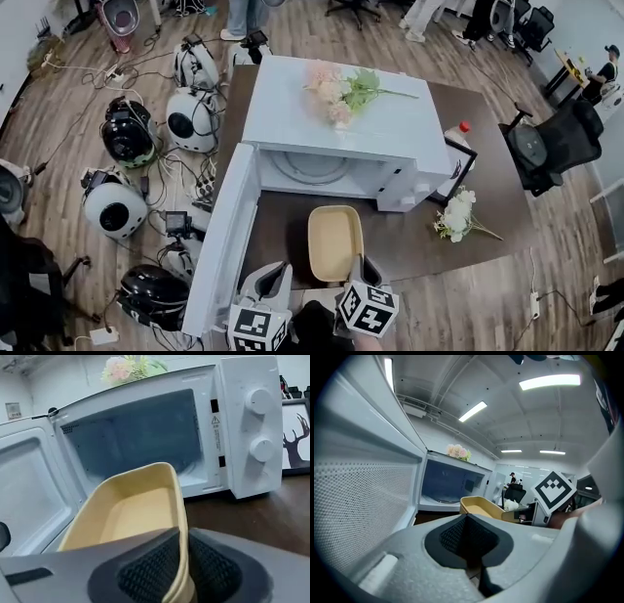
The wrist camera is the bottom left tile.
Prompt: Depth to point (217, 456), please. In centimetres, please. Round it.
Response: 25cm

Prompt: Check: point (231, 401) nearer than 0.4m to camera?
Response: yes

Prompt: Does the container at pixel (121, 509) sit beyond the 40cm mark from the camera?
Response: no

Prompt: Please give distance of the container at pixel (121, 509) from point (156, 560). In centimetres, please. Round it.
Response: 12cm

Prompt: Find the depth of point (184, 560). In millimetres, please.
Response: 103mm

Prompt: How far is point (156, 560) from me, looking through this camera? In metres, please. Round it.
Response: 0.09m

